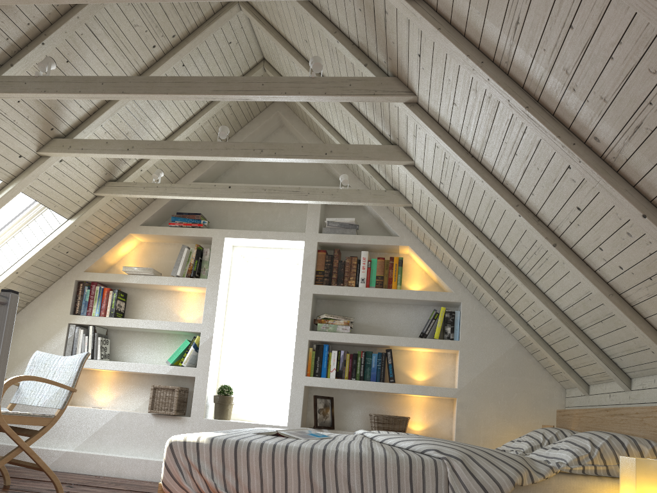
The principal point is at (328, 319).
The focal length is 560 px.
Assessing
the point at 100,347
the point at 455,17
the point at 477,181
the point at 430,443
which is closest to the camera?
the point at 455,17

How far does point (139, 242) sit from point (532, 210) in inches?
127

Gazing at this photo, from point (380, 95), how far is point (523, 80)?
80cm

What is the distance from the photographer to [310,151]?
2968 millimetres

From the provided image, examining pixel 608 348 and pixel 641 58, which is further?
pixel 608 348

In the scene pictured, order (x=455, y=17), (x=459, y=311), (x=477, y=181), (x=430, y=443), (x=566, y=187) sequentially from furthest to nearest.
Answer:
(x=459, y=311) → (x=477, y=181) → (x=430, y=443) → (x=566, y=187) → (x=455, y=17)

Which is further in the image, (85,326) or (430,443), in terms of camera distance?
(85,326)

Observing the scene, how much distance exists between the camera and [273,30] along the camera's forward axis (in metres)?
3.17

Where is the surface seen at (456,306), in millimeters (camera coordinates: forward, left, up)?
(4030, -914, 95)

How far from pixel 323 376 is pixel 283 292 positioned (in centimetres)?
84

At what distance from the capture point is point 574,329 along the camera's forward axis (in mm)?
2695

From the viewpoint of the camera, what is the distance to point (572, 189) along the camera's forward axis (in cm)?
185

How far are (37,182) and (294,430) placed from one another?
2.25 meters

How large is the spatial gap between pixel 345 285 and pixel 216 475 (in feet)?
7.36

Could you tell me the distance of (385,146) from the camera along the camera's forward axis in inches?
115

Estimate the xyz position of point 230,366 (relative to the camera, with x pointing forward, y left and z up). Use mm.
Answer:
(4300, 746, -358)

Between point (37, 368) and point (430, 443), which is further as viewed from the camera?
point (37, 368)

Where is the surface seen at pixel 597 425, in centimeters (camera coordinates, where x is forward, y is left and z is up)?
(274, -131, -52)

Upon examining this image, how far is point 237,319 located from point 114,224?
3.76ft

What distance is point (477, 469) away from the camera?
1.87 meters

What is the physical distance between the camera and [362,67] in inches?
95.8

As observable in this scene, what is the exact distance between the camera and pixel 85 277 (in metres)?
4.26

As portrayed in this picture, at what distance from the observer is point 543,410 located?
3.68 m
